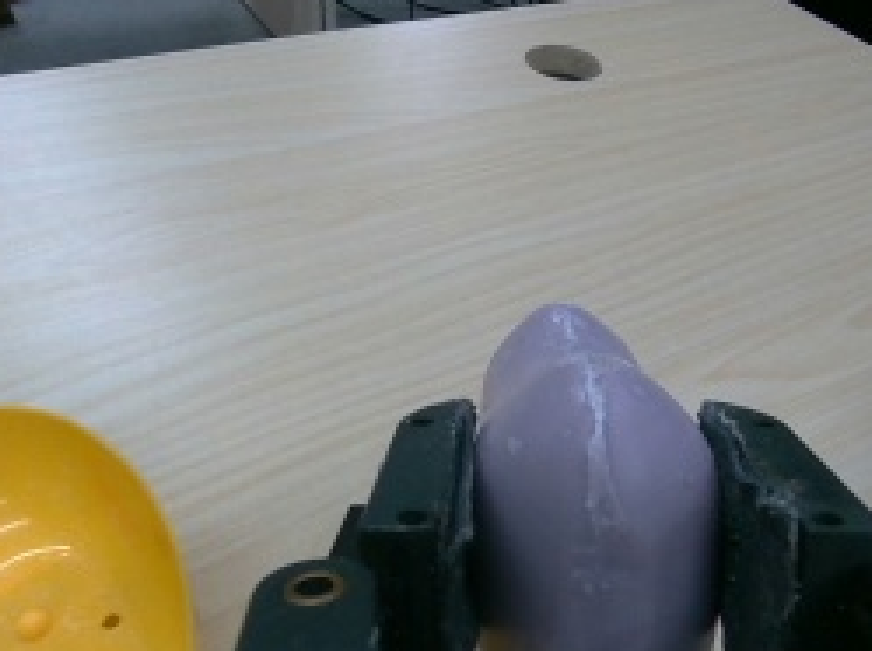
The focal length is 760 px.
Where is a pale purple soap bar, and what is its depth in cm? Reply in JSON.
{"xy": [593, 582], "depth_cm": 7.9}
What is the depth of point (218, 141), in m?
0.382
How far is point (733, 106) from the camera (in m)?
0.490
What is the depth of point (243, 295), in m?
0.308
